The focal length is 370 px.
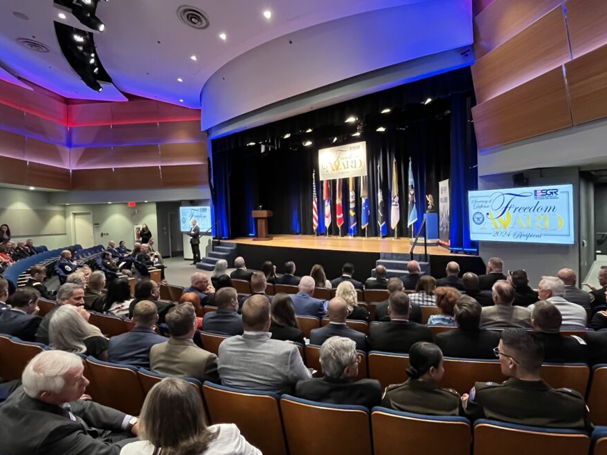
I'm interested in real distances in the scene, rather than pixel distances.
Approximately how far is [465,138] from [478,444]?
7.13m

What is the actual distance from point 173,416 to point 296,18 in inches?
323

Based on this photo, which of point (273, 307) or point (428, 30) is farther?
point (428, 30)

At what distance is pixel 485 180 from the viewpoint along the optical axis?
6902 mm

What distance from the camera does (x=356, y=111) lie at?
8631mm

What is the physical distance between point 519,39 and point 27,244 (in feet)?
45.5

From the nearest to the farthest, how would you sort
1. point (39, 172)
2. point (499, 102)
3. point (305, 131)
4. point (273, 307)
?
point (273, 307) → point (499, 102) → point (305, 131) → point (39, 172)

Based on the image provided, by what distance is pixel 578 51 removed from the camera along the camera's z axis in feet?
14.7

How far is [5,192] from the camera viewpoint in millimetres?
13657

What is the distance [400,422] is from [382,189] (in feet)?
39.5

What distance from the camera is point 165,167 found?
49.7 feet

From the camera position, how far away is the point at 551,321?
2318 millimetres

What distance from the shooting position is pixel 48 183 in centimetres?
1417

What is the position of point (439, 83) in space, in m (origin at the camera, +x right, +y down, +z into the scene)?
(2.75, -2.92, 7.27)

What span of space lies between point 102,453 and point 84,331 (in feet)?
4.63

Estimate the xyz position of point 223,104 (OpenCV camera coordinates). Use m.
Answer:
(-2.38, -3.68, 11.00)

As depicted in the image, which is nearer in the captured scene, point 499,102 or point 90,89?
point 499,102

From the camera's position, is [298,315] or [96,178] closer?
[298,315]

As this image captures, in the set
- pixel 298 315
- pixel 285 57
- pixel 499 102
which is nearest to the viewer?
pixel 298 315

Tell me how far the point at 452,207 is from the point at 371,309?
408cm

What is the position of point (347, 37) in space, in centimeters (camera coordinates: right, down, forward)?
(92, -392, 750)

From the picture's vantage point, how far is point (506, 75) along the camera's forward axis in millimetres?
5714

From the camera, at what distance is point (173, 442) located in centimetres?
117
